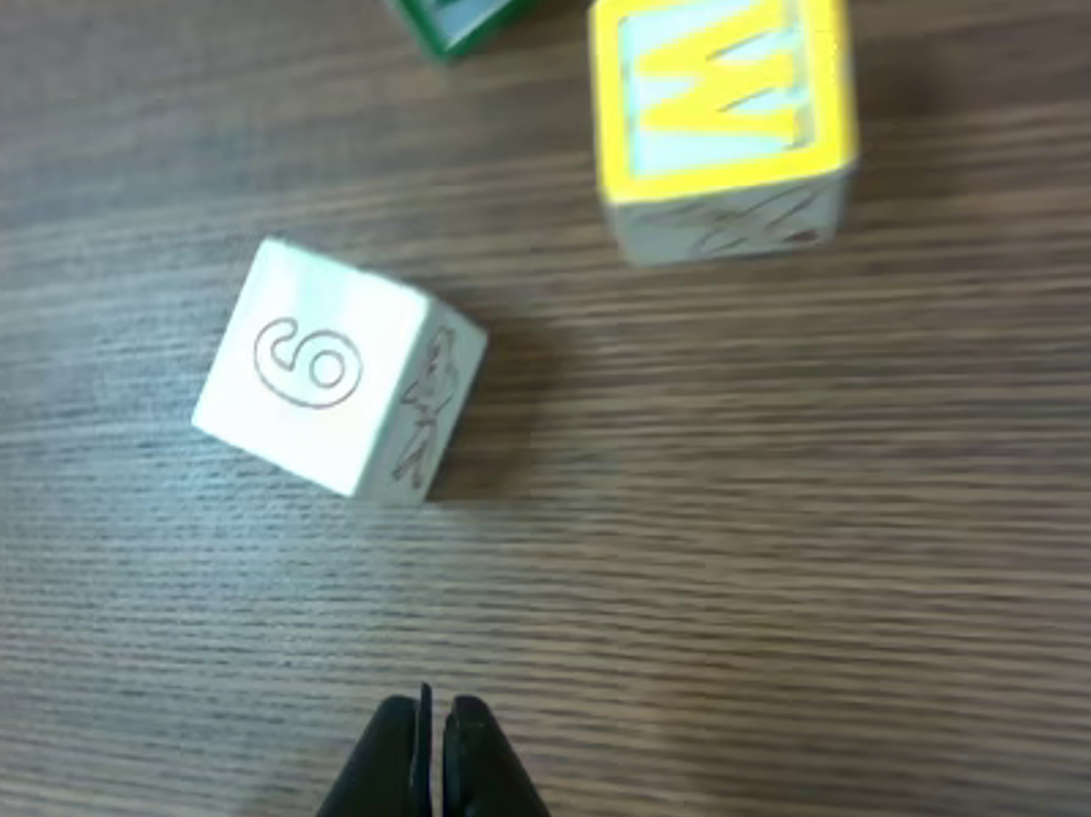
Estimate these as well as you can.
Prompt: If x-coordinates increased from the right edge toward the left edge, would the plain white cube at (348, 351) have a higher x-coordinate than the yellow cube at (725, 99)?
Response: yes

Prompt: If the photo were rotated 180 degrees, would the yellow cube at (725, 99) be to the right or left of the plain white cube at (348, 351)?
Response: left

